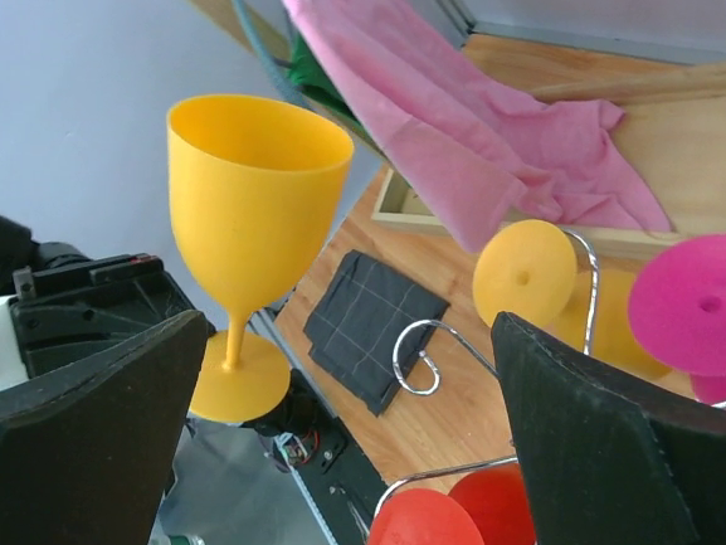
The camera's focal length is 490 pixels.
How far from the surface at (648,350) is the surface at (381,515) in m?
0.176 metres.
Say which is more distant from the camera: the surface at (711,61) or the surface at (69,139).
The surface at (69,139).
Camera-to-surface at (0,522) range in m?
0.069 metres.
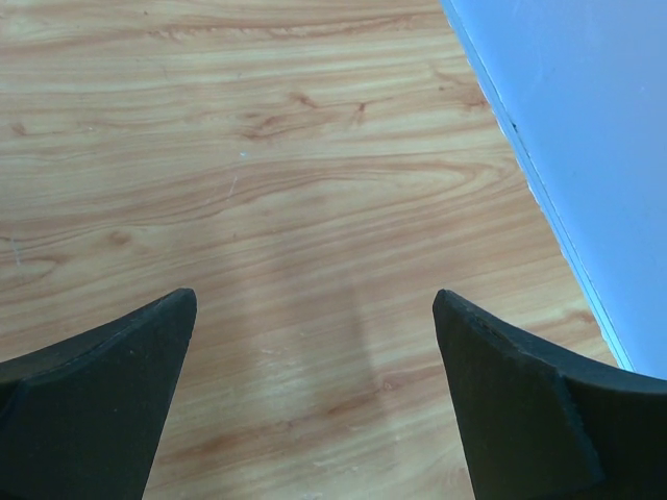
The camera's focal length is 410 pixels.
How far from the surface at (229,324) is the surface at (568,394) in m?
0.167 metres.
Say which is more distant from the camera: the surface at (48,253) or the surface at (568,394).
The surface at (48,253).
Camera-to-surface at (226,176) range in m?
0.234 metres.
